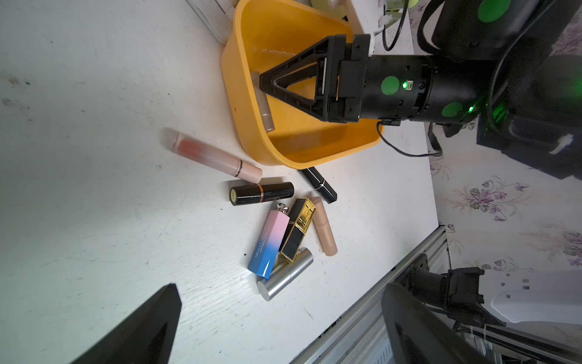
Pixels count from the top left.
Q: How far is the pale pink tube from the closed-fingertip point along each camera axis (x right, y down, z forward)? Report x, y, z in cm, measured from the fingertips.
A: (-6.9, -7.2, 10.8)
